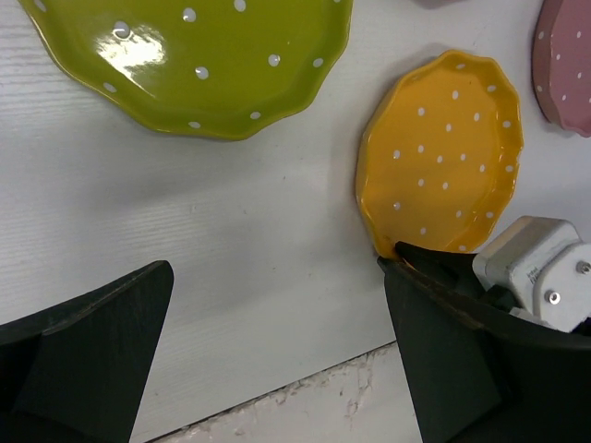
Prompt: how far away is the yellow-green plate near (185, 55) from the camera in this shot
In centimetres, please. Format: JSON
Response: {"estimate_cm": 21.0}

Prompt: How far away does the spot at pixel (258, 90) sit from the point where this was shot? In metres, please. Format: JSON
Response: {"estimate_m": 0.235}

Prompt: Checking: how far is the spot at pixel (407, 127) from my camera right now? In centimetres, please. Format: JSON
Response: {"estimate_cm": 29.8}

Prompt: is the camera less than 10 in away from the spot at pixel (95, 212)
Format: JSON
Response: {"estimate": true}

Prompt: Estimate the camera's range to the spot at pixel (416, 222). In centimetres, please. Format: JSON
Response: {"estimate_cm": 33.3}

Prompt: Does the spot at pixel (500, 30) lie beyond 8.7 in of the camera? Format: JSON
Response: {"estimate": true}

